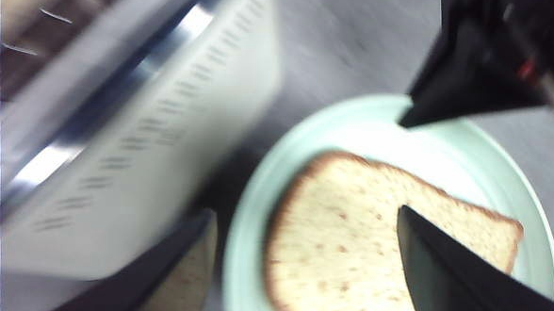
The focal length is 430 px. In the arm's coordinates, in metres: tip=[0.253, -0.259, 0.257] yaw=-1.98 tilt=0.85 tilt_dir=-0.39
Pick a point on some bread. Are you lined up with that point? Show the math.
Bread: pixel (349, 266)
Spot straight below the gripper: (317, 278)
Error right in the image ≈ 0.017 m
Error up in the image ≈ 0.006 m
Image right, in the arm's axes = (cos(yaw), sin(yaw)) = (cos(-1.98), sin(-1.98)) = (-0.398, -0.917)
Image up, in the arm's axes = (-sin(yaw), cos(yaw)) = (0.917, -0.398)
Move = error right × image right + error up × image up = 0.017 × (-0.398, -0.917) + 0.006 × (0.917, -0.398) = (-0.001, -0.018) m
Goal = tip + move = (0.253, -0.259) + (-0.001, -0.018) = (0.252, -0.277) m
Length of the move = √((-0.001)² + (-0.018)²) = 0.018 m
Lined up (within 0.02 m)? 0.018 < 0.02, so yes
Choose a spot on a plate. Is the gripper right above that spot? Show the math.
Plate: pixel (490, 162)
Spot straight below the gripper: (317, 278)
Error right in the image ≈ 0.112 m
Error up in the image ≈ 0.071 m
Image right, in the arm's axes = (cos(yaw), sin(yaw)) = (cos(-1.98), sin(-1.98)) = (-0.398, -0.917)
Image up, in the arm's axes = (-sin(yaw), cos(yaw)) = (0.917, -0.398)
Move = error right × image right + error up × image up = 0.112 × (-0.398, -0.917) + 0.071 × (0.917, -0.398) = (0.021, -0.131) m
Goal = tip + move = (0.253, -0.259) + (0.021, -0.131) = (0.274, -0.390) m
Length of the move = √(0.021² + (-0.131)²) = 0.133 m
Lined up (within 0.02 m)? 0.133 ≥ 0.02, so no
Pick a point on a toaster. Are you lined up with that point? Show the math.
Toaster: pixel (141, 106)
Spot straight below the gripper: (317, 278)
Error right in the image ≈ -0.086 m
Error up in the image ≈ 0.074 m
Image right, in the arm's axes = (cos(yaw), sin(yaw)) = (cos(-1.98), sin(-1.98)) = (-0.398, -0.917)
Image up, in the arm's axes = (-sin(yaw), cos(yaw)) = (0.917, -0.398)
Move = error right × image right + error up × image up = -0.086 × (-0.398, -0.917) + 0.074 × (0.917, -0.398) = (0.102, 0.049) m
Goal = tip + move = (0.253, -0.259) + (0.102, 0.049) = (0.355, -0.210) m
Length of the move = √(0.102² + 0.049²) = 0.113 m
Lined up (within 0.02 m)? 0.113 ≥ 0.02, so no
